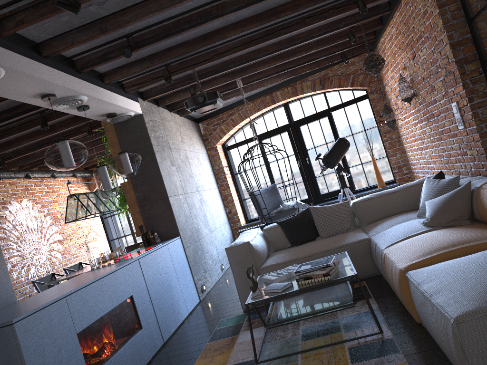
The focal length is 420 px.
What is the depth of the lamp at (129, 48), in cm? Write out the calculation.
Opposite edges: (135, 44), (123, 56)
True span: about 14.7 cm
Apparent span = sqrt((135 - 123)^2 + (56 - 44)^2) = 17 px
Distance = focal length * true span / apparent span = 420 * 14.7 / 17 = 363.2 cm
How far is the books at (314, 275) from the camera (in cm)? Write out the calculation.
Opposite edges: (297, 281), (339, 269)
True span: about 29.9 cm
Apparent span = sqrt((339 - 297)^2 + (281 - 269)^2) = 44 px
Distance = focal length * true span / apparent span = 420 * 29.9 / 44 = 285.4 cm
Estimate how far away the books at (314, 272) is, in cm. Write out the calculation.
Opposite edges: (297, 276), (338, 262)
True span: about 30.0 cm
Apparent span = sqrt((338 - 297)^2 + (276 - 262)^2) = 43 px
Distance = focal length * true span / apparent span = 420 * 30.0 / 43 = 293.0 cm
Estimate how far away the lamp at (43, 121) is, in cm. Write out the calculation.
Opposite edges: (40, 113), (45, 130)
True span: about 20.0 cm
Apparent span = sqrt((45 - 40)^2 + (130 - 113)^2) = 18 px
Distance = focal length * true span / apparent span = 420 * 20.0 / 18 = 466.7 cm
